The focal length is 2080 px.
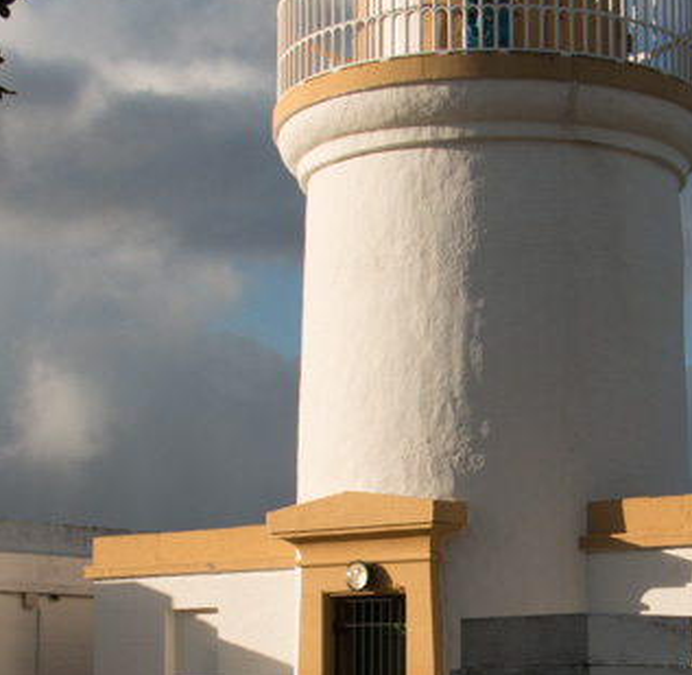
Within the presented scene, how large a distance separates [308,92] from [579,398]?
11.9ft

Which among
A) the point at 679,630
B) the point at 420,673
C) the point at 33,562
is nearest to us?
the point at 679,630

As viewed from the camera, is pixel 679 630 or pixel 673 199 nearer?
pixel 679 630

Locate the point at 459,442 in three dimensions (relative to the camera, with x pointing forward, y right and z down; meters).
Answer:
(17.12, 0.93, 0.85)

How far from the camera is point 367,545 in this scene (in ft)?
56.5

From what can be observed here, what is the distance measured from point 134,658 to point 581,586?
5017mm

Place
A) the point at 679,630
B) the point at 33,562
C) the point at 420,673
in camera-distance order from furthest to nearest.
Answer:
the point at 33,562 → the point at 420,673 → the point at 679,630

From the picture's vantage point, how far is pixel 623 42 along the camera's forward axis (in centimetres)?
1771

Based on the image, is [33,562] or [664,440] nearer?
[664,440]

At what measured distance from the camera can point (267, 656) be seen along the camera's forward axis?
18.6 metres

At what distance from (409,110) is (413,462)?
9.63ft

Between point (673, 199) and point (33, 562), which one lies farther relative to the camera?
point (33, 562)

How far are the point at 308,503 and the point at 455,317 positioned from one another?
2.01 meters

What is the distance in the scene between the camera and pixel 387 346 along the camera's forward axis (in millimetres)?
17477

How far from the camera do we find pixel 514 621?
981 cm

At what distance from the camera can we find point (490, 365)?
17139 millimetres

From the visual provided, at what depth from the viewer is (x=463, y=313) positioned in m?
17.2

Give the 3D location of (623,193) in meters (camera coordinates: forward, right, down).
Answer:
(17.70, 2.37, -1.23)

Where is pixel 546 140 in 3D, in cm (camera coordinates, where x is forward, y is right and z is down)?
(1737, 169, -165)

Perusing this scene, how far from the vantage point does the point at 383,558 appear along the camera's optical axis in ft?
56.0

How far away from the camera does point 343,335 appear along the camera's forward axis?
1787 centimetres

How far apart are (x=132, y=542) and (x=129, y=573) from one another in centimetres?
29

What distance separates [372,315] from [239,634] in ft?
10.9
